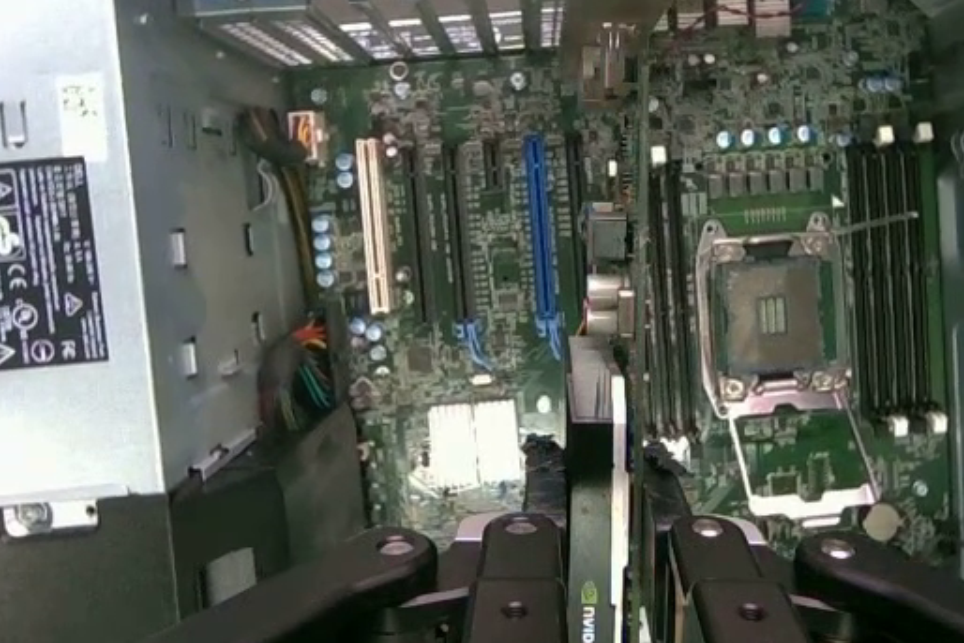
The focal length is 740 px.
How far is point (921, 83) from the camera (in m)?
0.378
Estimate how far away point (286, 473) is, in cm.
27.0
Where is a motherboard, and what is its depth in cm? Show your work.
Pixel: (756, 270)
Endpoints: (337, 302), (936, 267)
Size in pixels = √((936 − 337)² + (302 − 267)²) = 600 px
Actual size ≈ 31.0 cm
Depth = focal length × actual size ÷ size in pixels = 740 × 31.0 ÷ 600 = 38.2 cm
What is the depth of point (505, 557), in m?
0.098
